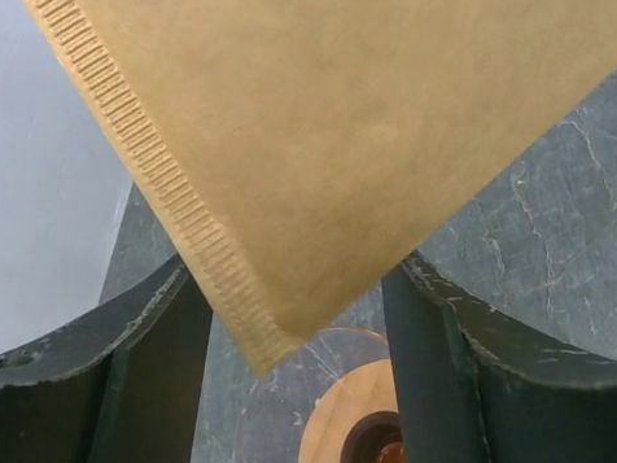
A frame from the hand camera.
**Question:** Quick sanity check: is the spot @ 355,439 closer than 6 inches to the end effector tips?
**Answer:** No

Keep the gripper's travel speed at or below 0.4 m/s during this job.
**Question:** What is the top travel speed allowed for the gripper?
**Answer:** 0.4 m/s

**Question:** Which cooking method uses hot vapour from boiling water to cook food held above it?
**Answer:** Steaming

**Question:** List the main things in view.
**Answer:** Brown paper item, two gripper fingers, round clear object with a tan ring, grey veined surface

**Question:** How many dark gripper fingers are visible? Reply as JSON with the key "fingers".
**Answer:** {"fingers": 2}

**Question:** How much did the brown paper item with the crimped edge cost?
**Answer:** The photo can't show what it cost.

